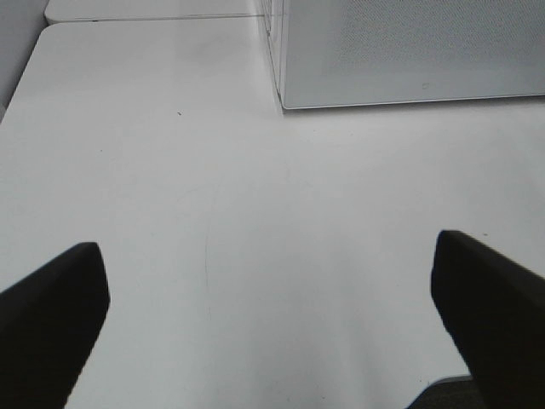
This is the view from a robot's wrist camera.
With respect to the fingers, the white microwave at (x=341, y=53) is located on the right.
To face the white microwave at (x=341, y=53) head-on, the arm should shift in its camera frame up.
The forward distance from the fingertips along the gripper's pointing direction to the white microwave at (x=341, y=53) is 38 cm.
